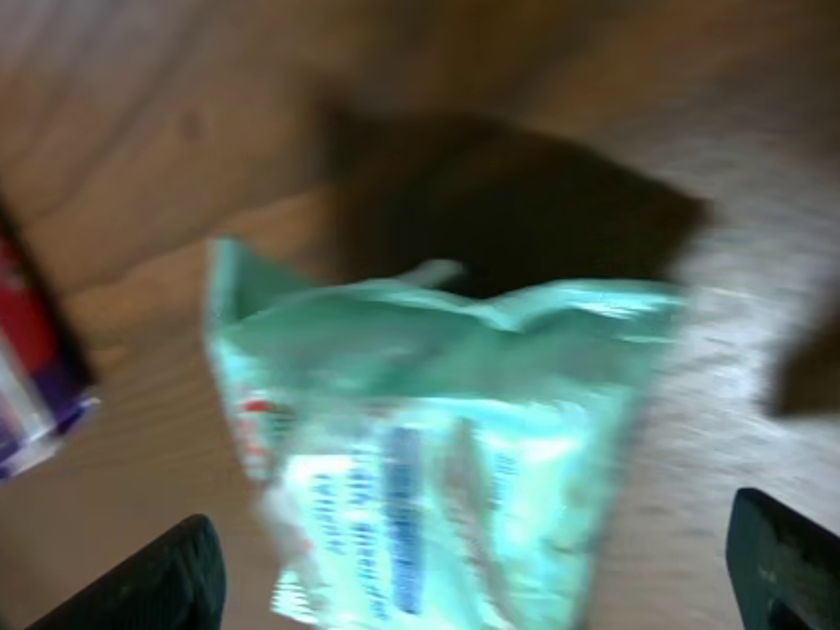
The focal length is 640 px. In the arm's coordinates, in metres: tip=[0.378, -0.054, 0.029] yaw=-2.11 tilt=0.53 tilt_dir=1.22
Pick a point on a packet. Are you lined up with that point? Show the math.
Packet: at (429, 406)
Where the gripper would land: (487, 515)
Error right in the picture ≈ -0.009 m
Error up in the picture ≈ 0.020 m
Picture right, in the arm's axes = (cos(yaw), sin(yaw)) = (cos(-2.11), sin(-2.11)) = (-0.513, -0.858)
Picture up, in the arm's axes = (-sin(yaw), cos(yaw)) = (0.858, -0.513)
Move = error right × picture right + error up × picture up = -0.009 × (-0.513, -0.858) + 0.020 × (0.858, -0.513) = (0.022, -0.003) m
Target = tip + move = (0.378, -0.054) + (0.022, -0.003) = (0.400, -0.057) m
Distance to move = √(0.022² + (-0.003)²) = 0.022 m
Lined up (within 0.02 m)? 0.022 ≥ 0.02, so no
